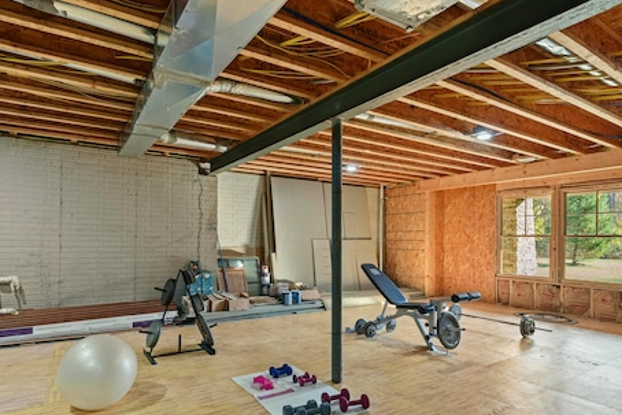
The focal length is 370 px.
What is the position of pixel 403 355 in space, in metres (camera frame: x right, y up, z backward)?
(1.03, -1.67, -4.09)

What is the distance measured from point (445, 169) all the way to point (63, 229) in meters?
6.88

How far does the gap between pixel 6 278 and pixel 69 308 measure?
901mm

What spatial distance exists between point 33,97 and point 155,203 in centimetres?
253

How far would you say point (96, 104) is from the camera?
160 inches

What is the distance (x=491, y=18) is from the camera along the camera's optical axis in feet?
7.38

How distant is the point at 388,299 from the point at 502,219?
4154 mm

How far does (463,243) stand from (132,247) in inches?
265

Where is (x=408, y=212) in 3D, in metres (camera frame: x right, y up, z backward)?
(2.31, -0.17, -9.00)

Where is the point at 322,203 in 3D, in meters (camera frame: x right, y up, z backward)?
(0.24, 0.06, -8.54)

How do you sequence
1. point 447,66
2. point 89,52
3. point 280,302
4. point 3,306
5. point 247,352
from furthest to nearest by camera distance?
point 280,302 → point 3,306 → point 247,352 → point 89,52 → point 447,66

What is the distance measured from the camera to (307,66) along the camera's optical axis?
124 inches

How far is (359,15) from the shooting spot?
252 cm

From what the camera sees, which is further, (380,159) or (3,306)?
(380,159)

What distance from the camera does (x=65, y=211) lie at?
552cm

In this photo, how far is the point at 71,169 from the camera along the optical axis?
222 inches

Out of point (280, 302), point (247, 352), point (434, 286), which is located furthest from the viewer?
point (434, 286)

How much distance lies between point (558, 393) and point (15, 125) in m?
6.75

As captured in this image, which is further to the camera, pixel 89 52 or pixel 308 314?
pixel 308 314

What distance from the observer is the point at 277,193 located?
26.1 feet

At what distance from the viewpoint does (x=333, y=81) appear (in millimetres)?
3544

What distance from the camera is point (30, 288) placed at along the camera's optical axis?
204 inches
